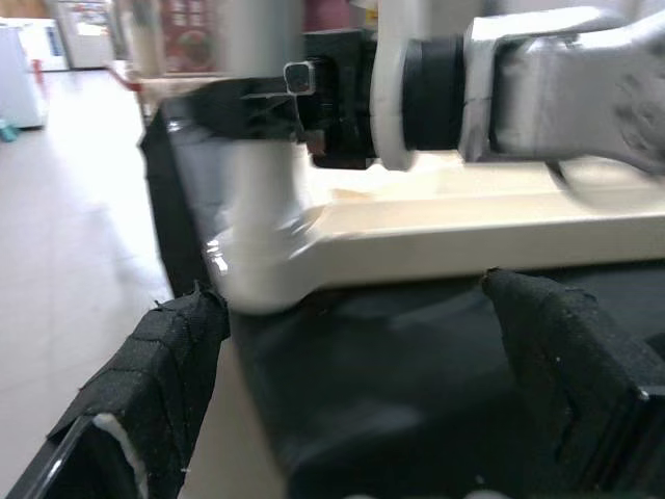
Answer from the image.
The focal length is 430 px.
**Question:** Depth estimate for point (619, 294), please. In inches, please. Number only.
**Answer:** 10.4

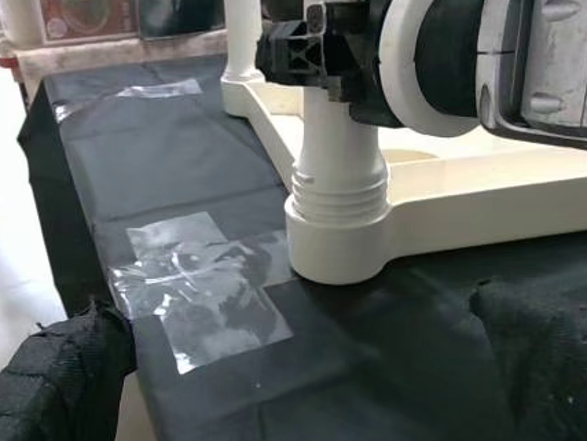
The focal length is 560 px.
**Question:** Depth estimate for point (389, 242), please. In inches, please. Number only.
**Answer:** 11.5

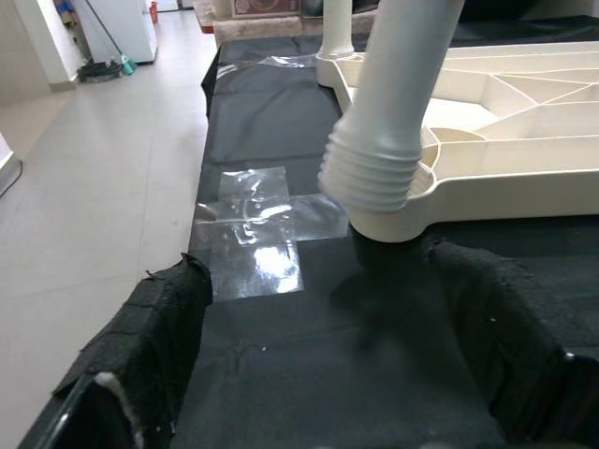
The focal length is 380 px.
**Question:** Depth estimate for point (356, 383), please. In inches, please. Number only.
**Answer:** 6.6

